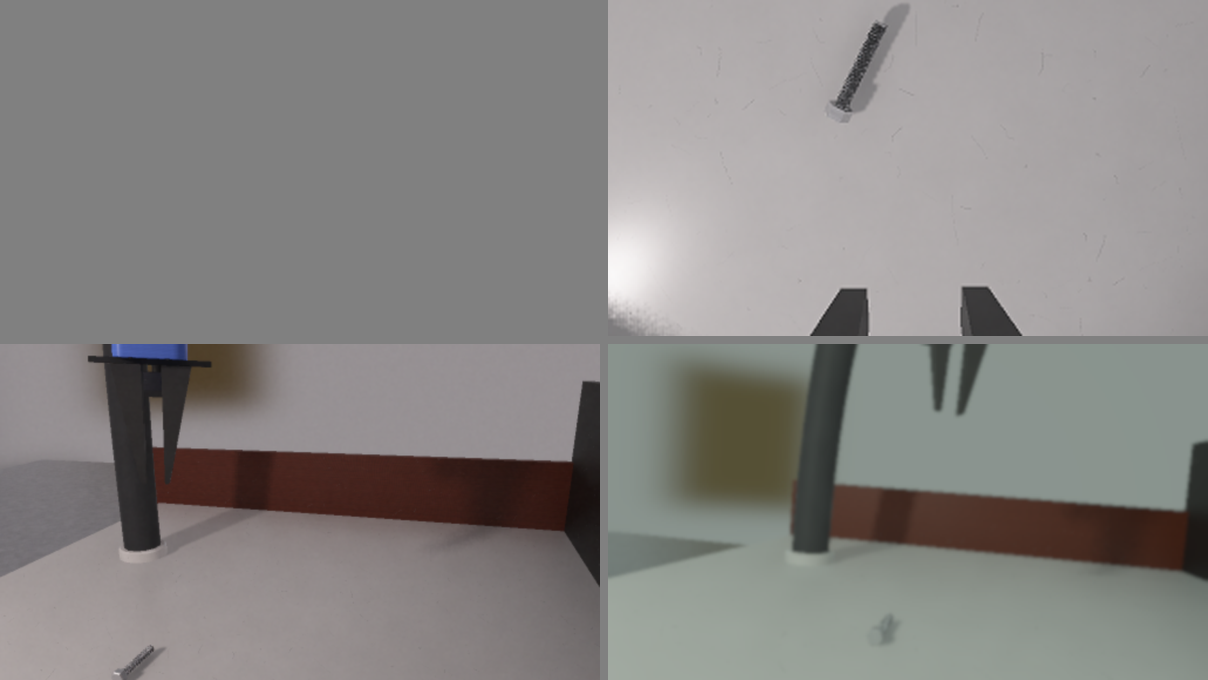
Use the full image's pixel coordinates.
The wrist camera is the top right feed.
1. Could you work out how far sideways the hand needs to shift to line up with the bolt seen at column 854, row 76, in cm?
3.6 centimeters to the left
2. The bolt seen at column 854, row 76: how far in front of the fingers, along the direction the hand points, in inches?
roughly 8.8 inches
